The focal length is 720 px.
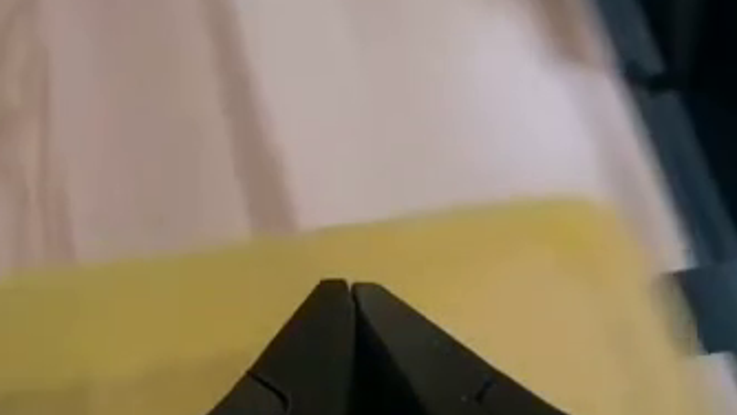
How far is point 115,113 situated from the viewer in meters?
0.176

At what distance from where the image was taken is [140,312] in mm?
162

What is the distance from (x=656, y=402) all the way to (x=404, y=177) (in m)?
0.096

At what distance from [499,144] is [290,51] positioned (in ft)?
0.230

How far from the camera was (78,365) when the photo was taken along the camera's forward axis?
15.2 centimetres

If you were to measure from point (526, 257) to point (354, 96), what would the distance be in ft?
0.223

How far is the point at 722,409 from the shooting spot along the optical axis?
22.2 cm

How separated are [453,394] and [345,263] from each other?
0.386 ft

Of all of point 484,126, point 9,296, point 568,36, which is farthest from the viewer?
point 568,36

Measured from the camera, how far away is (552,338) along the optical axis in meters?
0.206

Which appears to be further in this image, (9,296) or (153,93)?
(153,93)

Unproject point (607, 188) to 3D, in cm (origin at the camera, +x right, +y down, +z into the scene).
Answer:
(7.5, -0.6, 23.5)

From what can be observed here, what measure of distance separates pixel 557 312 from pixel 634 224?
4.6cm

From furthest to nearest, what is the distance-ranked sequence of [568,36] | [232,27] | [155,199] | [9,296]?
[568,36], [232,27], [155,199], [9,296]

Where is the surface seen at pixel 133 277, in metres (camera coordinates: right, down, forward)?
(-0.056, 0.016, 0.164)

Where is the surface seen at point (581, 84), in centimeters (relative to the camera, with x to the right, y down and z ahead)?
(7.0, -4.1, 24.7)

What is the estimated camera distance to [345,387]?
7.2cm

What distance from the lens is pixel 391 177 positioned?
8.00 inches

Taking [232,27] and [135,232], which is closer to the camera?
[135,232]

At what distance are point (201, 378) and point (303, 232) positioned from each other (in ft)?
0.151

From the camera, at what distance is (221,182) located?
18.1 cm

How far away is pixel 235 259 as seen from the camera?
17.5 centimetres

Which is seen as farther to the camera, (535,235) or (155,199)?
(535,235)
